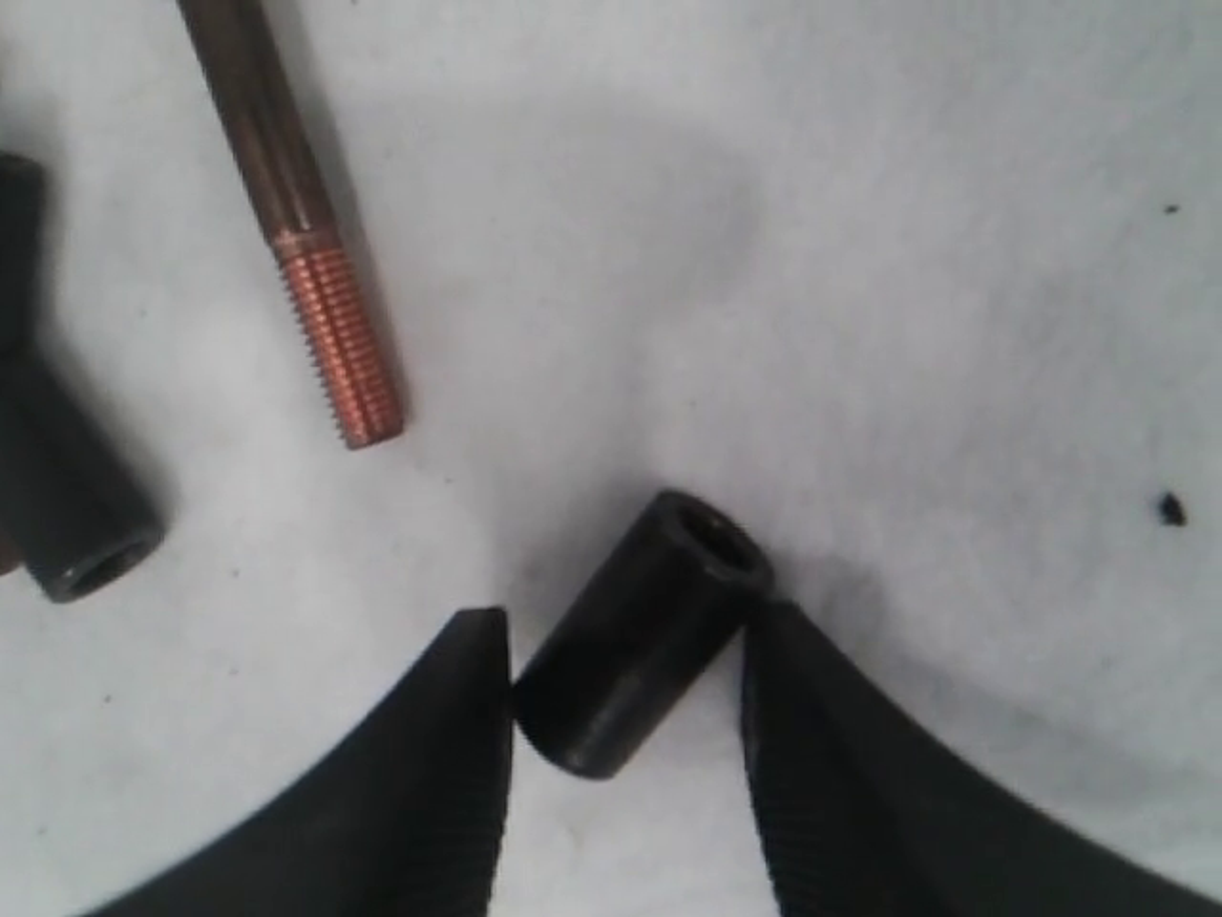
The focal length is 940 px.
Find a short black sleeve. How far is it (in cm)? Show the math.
Pixel: (652, 608)
Opposite edges: (535, 747), (734, 523)
Size in the image = √((734 - 535)² + (747 - 523)²) = 300 px
True size ≈ 3.7 cm
Distance = focal length × true size / size in the image = 940 × 3.7 / 300 = 11.6 cm
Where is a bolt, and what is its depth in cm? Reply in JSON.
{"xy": [329, 344], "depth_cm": 12.4}
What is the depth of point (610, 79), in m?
0.118
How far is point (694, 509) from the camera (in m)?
0.120
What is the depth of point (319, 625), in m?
0.144
